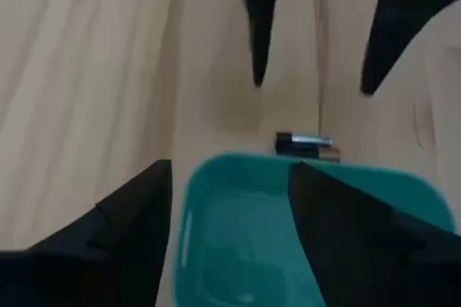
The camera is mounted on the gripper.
Prompt: Is the black-and-copper battery seen at column 296, row 145 left or right of the robot hand? Use a full sentence.
Response: The side of the gripper that the black-and-copper battery seen at column 296, row 145 is on is the right.

Prompt: What's the spacing between the jaw tips and the teal tray seen at column 243, row 271? Use a full sentence.
Response: Measured from the fingertips, the teal tray seen at column 243, row 271 is 16.3 centimetres away.

Prompt: how far do I still have to push forward to be even with the black-and-copper battery seen at column 296, row 145
Use a full sentence.
Response: The remaining forward travel before the fingers are even with the black-and-copper battery seen at column 296, row 145 is 15.8 centimetres.

